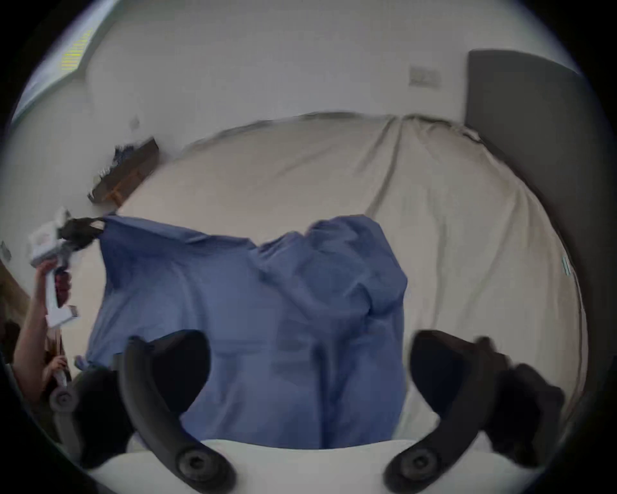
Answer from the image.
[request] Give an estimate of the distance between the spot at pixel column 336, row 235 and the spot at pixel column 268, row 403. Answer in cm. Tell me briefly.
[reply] Around 22.1 centimeters, point to point.
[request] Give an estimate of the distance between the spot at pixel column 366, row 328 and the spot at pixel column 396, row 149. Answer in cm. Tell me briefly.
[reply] Around 49.6 centimeters, point to point.
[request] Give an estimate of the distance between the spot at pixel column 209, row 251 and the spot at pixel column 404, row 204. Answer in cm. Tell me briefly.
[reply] Around 35.7 centimeters, point to point.
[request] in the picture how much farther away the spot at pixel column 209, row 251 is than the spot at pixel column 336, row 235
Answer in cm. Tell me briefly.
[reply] By about 4.2 centimeters.
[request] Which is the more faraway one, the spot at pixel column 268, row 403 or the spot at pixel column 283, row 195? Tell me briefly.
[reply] Looks like the spot at pixel column 283, row 195.
